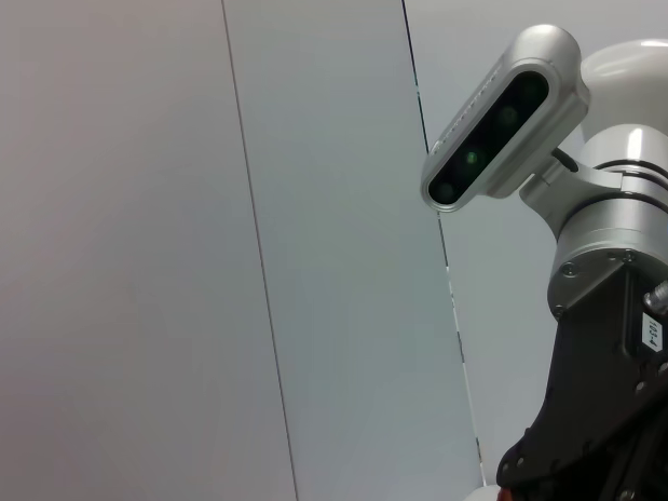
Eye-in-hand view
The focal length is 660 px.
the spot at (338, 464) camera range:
651mm
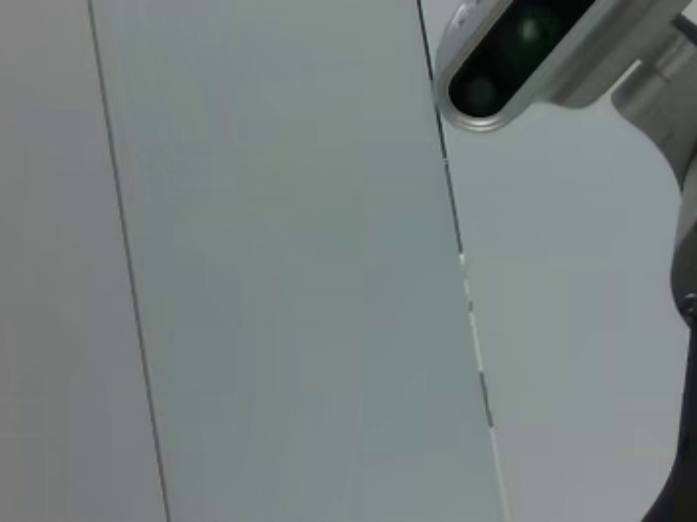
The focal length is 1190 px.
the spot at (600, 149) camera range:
909mm
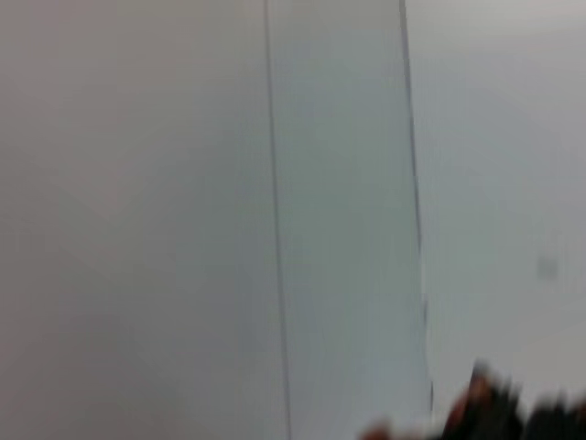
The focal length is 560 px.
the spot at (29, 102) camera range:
429mm
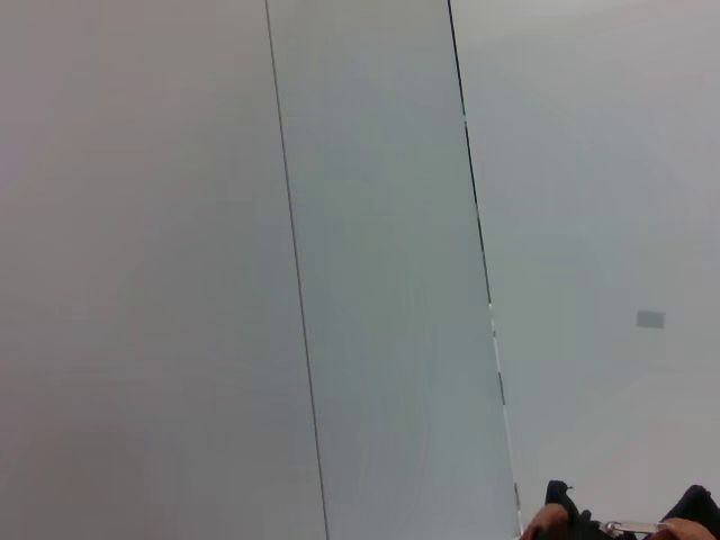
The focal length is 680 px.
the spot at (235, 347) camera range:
539mm
